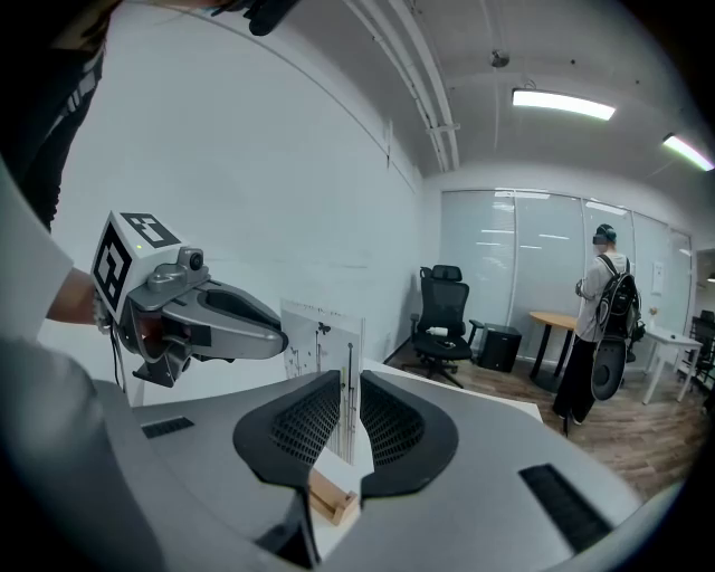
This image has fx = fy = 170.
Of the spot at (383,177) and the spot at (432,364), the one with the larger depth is the spot at (432,364).
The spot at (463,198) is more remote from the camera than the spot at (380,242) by 0.64 m.
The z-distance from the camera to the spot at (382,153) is 1.21 m.
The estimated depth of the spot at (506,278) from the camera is 1.75 m.
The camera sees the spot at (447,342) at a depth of 1.37 m.
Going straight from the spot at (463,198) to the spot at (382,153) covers 1.46 m.
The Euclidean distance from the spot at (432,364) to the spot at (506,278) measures 1.48 m.
